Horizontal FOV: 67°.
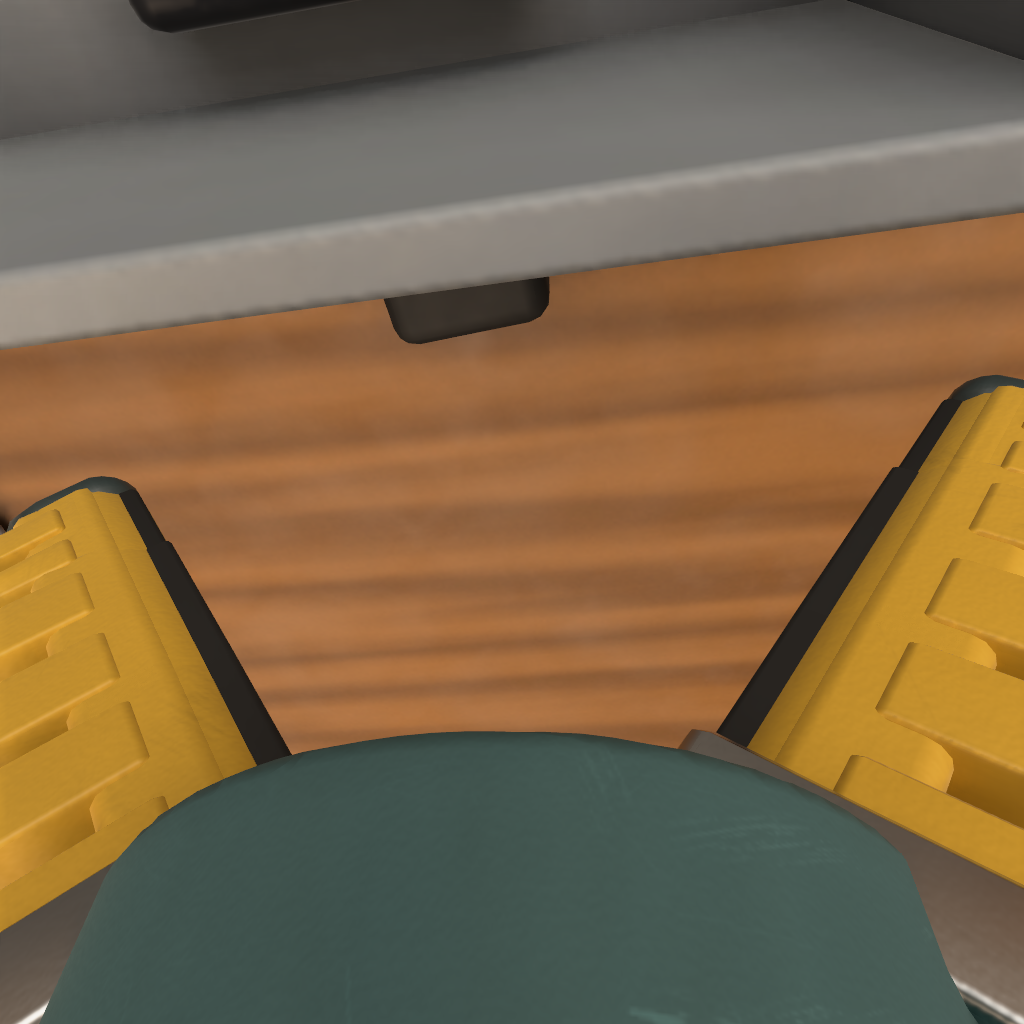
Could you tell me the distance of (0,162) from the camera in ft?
0.508

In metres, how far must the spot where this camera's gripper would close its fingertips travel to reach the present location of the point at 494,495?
0.131

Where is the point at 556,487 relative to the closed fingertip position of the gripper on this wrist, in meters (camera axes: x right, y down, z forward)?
(0.012, -0.008, 0.128)

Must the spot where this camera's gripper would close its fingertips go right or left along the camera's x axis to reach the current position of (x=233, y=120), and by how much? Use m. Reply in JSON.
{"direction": "left", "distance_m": 0.057}

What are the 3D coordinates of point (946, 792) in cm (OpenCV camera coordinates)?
(3.5, 2.3, 6.3)

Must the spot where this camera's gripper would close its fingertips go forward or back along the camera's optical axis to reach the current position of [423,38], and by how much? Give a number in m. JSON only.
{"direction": "forward", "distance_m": 0.047}

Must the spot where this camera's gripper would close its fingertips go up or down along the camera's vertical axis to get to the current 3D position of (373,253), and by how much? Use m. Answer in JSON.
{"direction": "up", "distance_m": 0.030}

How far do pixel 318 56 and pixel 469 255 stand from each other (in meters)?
0.112

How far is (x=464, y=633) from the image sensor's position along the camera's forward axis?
0.290 meters

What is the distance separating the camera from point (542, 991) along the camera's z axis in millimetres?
35

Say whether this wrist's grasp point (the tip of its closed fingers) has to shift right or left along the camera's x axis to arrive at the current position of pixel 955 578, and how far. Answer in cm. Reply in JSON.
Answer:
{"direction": "right", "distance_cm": 3.9}

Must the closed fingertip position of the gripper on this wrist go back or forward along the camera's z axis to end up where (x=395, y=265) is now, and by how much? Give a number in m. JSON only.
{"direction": "back", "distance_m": 0.029}

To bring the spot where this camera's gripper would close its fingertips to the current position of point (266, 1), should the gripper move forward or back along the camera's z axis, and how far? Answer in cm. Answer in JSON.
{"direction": "forward", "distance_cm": 2.6}

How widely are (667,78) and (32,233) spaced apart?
0.096m

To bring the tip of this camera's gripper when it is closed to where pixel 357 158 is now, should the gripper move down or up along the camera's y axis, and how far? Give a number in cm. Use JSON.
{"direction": "up", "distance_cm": 5.1}

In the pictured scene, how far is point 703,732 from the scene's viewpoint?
6.2 centimetres

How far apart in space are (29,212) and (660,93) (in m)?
0.095

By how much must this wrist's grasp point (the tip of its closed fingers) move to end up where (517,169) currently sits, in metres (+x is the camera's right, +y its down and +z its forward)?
(-0.002, -0.041, -0.025)

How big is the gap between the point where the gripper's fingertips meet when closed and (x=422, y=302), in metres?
0.085

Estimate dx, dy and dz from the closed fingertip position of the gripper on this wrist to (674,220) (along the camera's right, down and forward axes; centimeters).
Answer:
(1.6, -3.2, -3.3)
